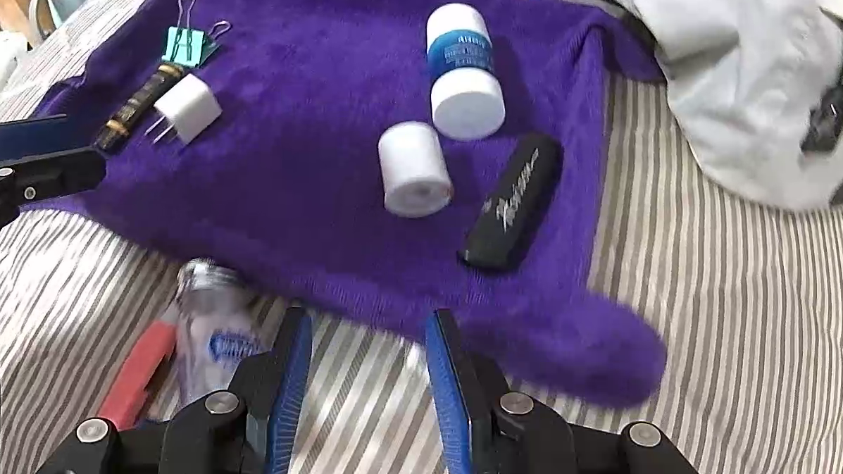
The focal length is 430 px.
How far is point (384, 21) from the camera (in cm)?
27.0
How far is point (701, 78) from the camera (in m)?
0.173
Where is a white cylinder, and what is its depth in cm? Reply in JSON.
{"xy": [416, 180], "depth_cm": 17.6}
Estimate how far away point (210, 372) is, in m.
0.141
